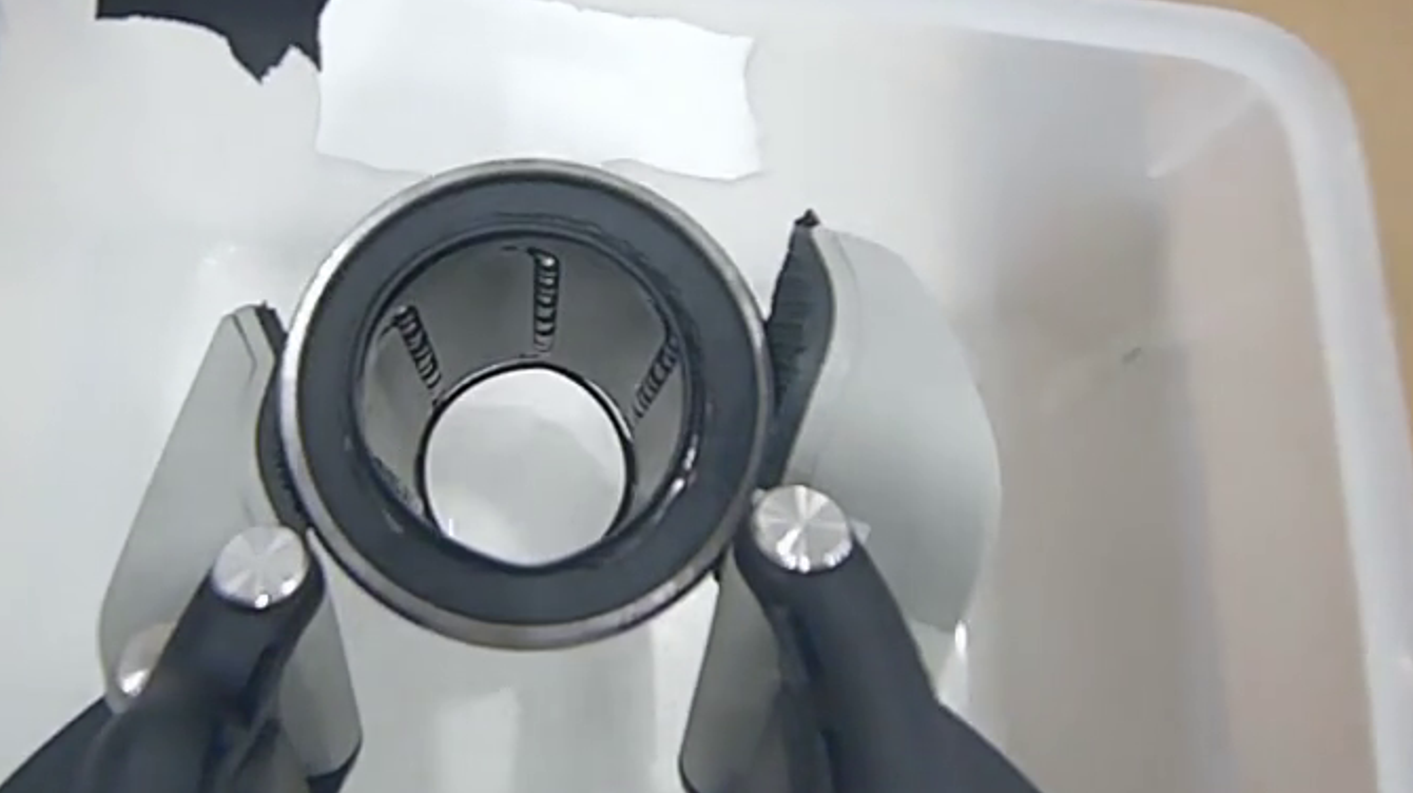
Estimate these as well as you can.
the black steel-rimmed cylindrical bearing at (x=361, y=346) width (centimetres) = 5.0
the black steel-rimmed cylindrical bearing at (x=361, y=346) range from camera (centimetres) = 10.6
